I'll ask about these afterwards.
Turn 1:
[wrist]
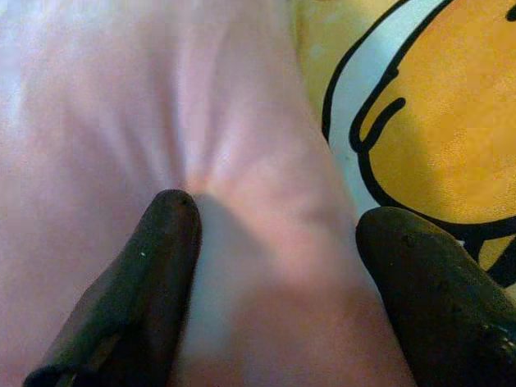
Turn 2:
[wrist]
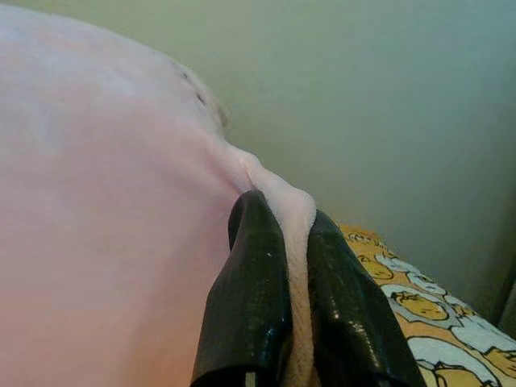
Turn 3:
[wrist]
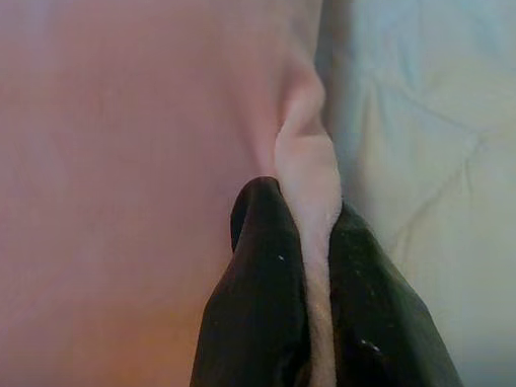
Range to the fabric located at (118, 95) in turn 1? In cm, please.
Roughly 10.8cm from the viewpoint.
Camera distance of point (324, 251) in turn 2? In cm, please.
Roughly 6.7cm from the viewpoint.
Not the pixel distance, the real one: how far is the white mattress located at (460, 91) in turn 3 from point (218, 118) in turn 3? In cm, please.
Somewhere around 14.1cm.
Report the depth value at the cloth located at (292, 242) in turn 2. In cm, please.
7.2cm.
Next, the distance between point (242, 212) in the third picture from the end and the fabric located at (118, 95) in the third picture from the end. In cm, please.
Estimated: 5.6cm.
